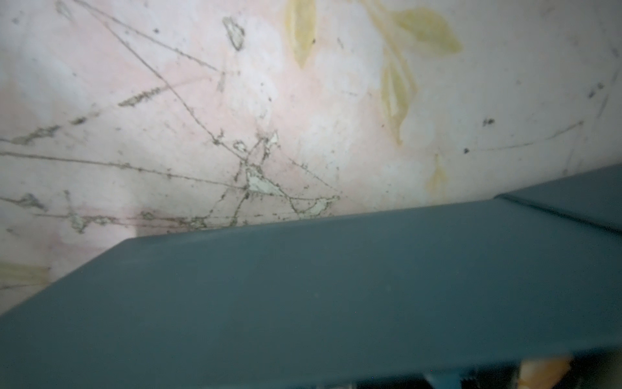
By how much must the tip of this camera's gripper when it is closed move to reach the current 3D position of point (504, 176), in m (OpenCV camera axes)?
(0.087, -0.057, 0.001)

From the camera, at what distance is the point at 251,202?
0.089 meters

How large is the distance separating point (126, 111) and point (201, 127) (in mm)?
26

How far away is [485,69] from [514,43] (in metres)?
0.014

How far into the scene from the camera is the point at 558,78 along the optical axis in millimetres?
89

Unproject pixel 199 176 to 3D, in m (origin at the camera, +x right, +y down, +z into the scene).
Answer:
(-0.042, -0.005, 0.084)

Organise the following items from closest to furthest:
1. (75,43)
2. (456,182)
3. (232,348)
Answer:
(232,348) < (75,43) < (456,182)

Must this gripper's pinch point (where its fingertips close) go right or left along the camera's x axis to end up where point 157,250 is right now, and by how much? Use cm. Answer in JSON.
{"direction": "left", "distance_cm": 5.3}

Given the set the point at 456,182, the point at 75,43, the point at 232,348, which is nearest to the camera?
the point at 232,348

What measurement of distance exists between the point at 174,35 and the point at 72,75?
36mm

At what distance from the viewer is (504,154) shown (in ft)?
0.308

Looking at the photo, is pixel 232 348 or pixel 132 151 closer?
pixel 232 348

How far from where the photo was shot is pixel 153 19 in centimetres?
7.2

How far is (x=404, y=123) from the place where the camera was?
0.087 m

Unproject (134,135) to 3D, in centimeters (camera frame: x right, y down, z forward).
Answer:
(-6.3, -1.9, 7.9)

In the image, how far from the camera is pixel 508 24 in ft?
0.270

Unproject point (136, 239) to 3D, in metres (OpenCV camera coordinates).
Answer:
(-0.067, 0.018, 0.086)

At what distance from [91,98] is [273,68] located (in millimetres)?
64

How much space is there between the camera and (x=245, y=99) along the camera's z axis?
8.0cm

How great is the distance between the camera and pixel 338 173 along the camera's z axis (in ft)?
0.292

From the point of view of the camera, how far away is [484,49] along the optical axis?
83 millimetres

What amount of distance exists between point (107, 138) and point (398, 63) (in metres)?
0.110

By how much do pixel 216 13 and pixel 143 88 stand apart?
0.035m

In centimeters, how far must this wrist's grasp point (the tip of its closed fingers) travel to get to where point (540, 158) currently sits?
12.1

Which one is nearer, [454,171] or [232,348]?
[232,348]
